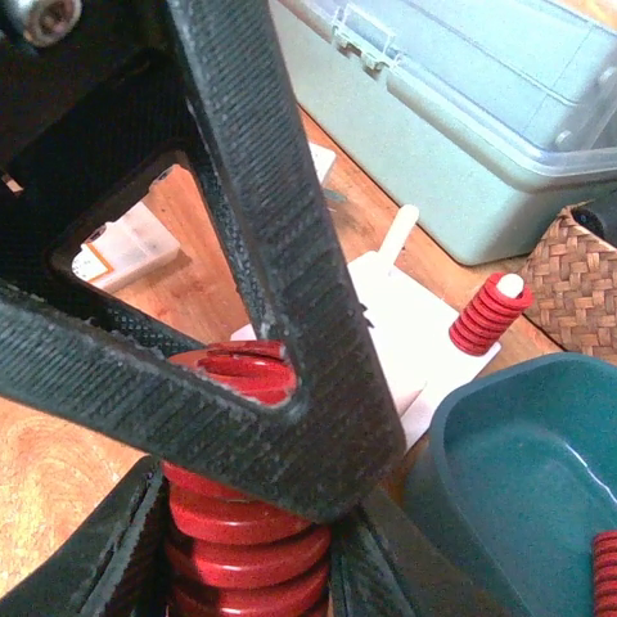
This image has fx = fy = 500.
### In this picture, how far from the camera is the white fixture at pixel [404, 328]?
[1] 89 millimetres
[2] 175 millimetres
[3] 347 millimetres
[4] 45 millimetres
[3]

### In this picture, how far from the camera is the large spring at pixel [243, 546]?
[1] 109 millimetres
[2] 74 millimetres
[2]

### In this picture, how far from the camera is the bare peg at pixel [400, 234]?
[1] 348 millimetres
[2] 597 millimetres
[1]

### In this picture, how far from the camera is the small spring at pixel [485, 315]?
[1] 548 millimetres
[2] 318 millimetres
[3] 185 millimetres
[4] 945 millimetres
[2]

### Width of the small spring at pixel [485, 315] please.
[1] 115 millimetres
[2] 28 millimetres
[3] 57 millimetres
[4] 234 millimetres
[2]

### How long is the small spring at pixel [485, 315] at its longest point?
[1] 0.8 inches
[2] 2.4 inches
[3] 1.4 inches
[2]

